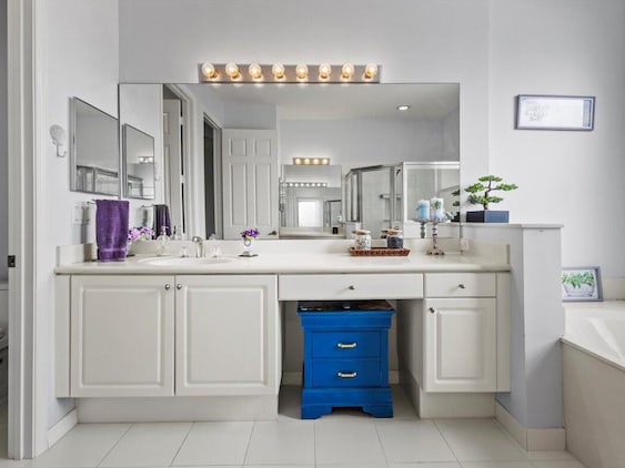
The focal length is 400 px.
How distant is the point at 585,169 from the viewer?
2.55 metres

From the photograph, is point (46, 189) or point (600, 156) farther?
point (600, 156)

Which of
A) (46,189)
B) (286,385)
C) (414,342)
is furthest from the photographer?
(286,385)

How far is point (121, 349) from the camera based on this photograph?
1.88 metres

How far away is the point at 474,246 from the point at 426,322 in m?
0.63

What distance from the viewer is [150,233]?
2.45 metres

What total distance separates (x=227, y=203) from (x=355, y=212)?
0.80m

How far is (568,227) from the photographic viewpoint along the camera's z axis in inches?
101

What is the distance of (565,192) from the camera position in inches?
101

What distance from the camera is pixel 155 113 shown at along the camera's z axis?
2482 millimetres

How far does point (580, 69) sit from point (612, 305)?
1503 millimetres

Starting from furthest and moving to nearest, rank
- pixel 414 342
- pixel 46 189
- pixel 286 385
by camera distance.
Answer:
pixel 286 385 > pixel 414 342 > pixel 46 189

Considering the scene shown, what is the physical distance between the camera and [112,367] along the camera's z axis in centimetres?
188

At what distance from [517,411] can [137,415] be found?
1856 millimetres

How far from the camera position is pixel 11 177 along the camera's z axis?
5.59ft

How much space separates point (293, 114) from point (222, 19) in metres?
0.72

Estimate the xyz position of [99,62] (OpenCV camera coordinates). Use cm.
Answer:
(-120, -97, 225)

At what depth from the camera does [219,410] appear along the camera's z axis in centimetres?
204

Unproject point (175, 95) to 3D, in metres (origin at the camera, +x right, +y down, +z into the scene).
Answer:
(-0.85, -0.86, 2.47)

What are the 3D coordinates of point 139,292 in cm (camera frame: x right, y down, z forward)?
(-82, 27, 188)

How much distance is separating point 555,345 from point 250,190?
5.88 ft

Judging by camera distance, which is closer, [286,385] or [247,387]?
[247,387]

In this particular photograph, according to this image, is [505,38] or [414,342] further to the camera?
[505,38]
